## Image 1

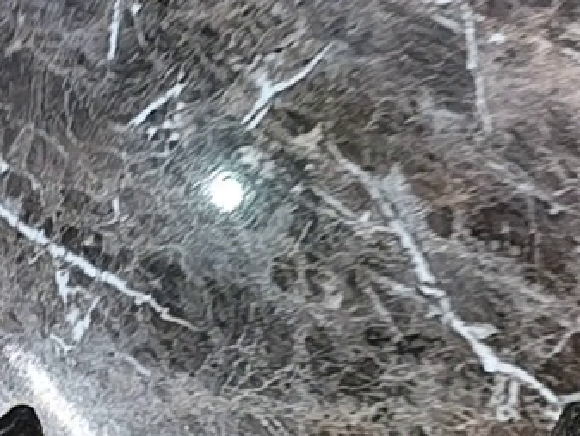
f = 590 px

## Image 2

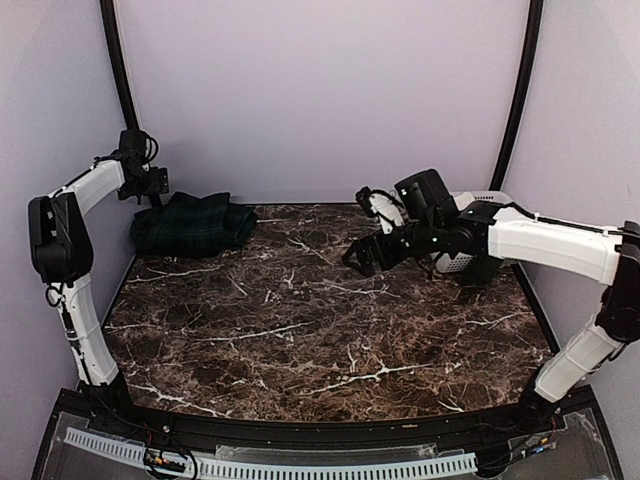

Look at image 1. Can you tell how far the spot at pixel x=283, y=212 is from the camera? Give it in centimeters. Close to 31.4 centimetres.
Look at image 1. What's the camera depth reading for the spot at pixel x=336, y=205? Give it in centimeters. The spot at pixel x=336, y=205 sits about 30.9 centimetres away.
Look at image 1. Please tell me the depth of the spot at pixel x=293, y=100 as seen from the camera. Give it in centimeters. It's roughly 33.1 centimetres from the lens.
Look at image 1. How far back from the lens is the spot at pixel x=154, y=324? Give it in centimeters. Roughly 30.8 centimetres from the viewpoint.
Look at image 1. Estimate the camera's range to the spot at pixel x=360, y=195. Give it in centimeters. That's 30.8 centimetres.
